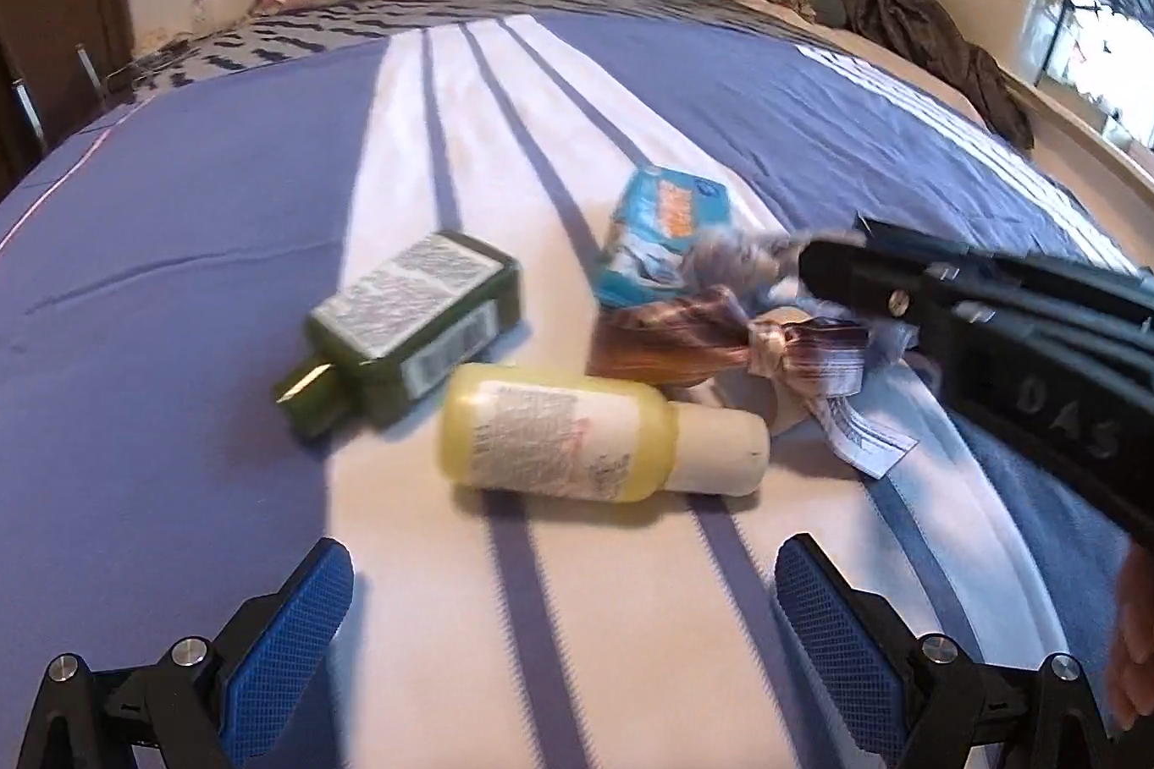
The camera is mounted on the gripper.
Input: To grasp the small yellowish bottle at 545,432, what opening width is needed, in inches? Format: JSON
Output: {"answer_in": 1.1}
Input: depth from camera for the small yellowish bottle at 545,432
(in inches) Format: JSON
Output: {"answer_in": 4.5}
